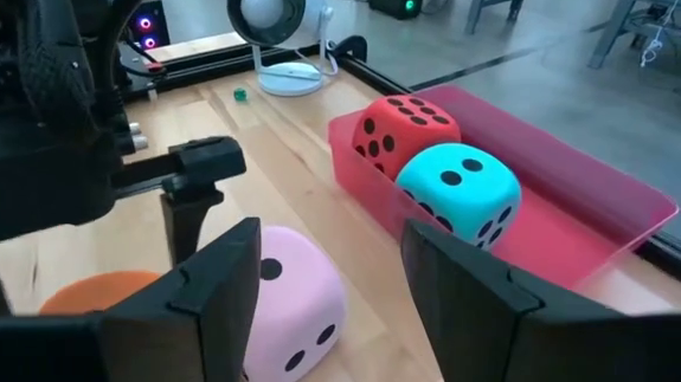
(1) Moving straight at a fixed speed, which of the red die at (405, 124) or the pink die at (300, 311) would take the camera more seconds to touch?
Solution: the red die
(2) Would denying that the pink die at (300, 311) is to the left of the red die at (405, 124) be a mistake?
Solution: yes
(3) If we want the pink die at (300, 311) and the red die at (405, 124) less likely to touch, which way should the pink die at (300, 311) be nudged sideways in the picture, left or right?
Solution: left
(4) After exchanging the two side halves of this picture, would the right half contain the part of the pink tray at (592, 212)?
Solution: no
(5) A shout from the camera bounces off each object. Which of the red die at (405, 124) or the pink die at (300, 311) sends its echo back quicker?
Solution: the pink die
